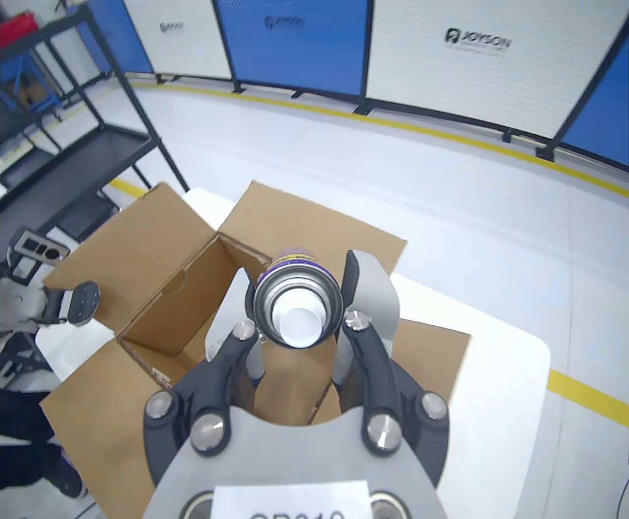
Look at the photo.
In three-dimensional space, how far apart are the can located at (297, 307) and the spot at (389, 109)?
Roughly 2.50 m.
How much further away from here is the box located at (162, 275) than the can located at (297, 307)?
Roughly 0.28 m.
Please tell me the depth of the spot at (272, 51) as seen from the camera.
Roughly 2.12 m.
Can you tell how far the spot at (505, 68) is from the camera?
Roughly 1.43 m.
